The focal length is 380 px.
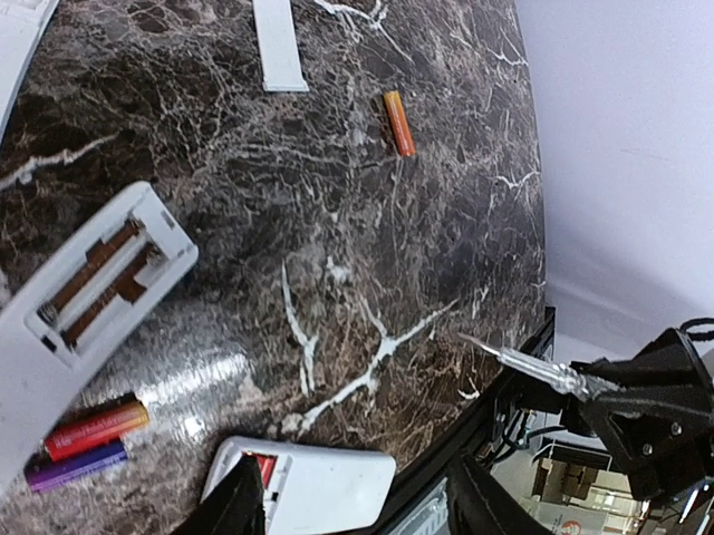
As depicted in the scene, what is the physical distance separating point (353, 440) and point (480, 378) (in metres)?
0.20

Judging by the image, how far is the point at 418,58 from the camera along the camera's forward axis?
0.26m

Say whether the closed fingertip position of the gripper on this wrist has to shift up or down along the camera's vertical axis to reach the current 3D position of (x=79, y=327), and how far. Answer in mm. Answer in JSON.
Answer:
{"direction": "up", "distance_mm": 34}

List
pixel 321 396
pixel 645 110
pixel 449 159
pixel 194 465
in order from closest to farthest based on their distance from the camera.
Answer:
1. pixel 194 465
2. pixel 321 396
3. pixel 449 159
4. pixel 645 110

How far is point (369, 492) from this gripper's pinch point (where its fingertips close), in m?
0.15

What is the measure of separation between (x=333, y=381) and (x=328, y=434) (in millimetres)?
33

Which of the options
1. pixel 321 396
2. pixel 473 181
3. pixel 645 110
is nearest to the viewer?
pixel 321 396

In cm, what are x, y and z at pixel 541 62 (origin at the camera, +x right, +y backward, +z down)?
(32.1, -51.4, -34.0)

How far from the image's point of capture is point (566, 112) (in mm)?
514

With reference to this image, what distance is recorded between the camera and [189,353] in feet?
0.48

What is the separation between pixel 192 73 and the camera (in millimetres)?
138

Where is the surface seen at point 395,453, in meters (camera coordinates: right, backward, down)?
(0.036, -0.262, 0.137)

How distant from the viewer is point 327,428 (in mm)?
208

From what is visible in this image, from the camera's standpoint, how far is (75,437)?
10.2 centimetres

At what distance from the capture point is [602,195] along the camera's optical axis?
20.13 inches

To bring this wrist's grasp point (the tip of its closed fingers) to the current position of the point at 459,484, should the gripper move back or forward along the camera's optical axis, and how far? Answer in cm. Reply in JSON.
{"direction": "back", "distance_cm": 1.8}

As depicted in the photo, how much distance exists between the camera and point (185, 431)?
14.4 cm

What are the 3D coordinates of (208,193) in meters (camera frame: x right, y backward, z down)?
(-0.058, -0.150, -0.031)

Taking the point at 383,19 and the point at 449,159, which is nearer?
the point at 383,19

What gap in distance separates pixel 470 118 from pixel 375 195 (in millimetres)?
167

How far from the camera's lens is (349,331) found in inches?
8.58

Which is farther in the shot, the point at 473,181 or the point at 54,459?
the point at 473,181

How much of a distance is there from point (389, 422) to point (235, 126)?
212mm

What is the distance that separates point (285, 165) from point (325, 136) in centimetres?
3.3

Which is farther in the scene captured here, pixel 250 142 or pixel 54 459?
pixel 250 142

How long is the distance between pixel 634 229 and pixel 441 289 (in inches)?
17.18

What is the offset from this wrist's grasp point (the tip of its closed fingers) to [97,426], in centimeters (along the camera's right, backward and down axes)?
(-9.3, -1.7, 0.3)
